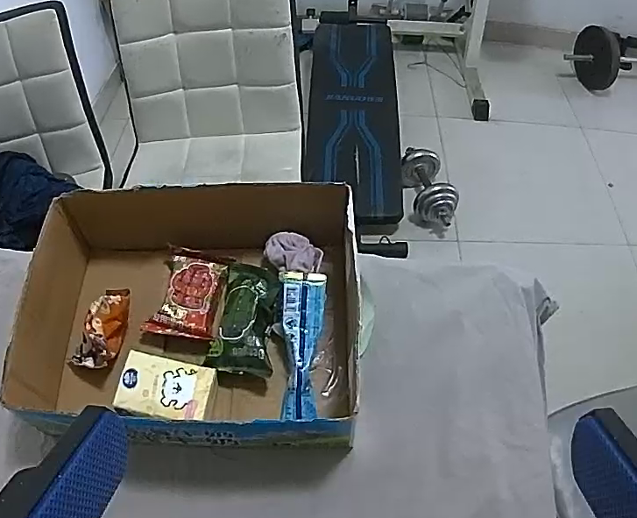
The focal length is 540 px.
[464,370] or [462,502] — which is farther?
[464,370]

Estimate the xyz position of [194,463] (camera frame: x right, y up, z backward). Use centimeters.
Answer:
(-12.2, -19.8, -49.1)

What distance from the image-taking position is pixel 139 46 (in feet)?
3.403

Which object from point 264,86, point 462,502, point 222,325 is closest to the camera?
point 462,502

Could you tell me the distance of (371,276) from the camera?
611mm

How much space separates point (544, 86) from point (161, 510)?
2.120m

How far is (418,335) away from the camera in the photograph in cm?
56.6

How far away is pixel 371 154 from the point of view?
155.6 cm

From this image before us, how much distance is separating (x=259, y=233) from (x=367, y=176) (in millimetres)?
969

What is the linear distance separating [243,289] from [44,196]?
2.377ft

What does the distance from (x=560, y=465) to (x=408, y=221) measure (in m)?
0.976

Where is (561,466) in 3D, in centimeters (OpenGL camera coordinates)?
(35.9, -31.2, -70.6)

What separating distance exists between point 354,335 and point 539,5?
2.163 meters

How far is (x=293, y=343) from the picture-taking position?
1.713 ft

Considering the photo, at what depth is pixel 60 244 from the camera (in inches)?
22.03

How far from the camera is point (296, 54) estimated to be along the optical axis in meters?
1.077

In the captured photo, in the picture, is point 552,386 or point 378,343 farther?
point 552,386

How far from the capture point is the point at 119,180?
1201mm

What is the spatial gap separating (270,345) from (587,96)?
2.002 metres

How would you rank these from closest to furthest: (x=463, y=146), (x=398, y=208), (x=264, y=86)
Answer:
(x=264, y=86)
(x=398, y=208)
(x=463, y=146)

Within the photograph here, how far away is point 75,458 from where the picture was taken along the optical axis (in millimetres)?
95

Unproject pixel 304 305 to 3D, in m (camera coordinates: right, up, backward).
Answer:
(-0.014, -0.046, -0.537)

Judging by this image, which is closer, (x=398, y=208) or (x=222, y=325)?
(x=222, y=325)
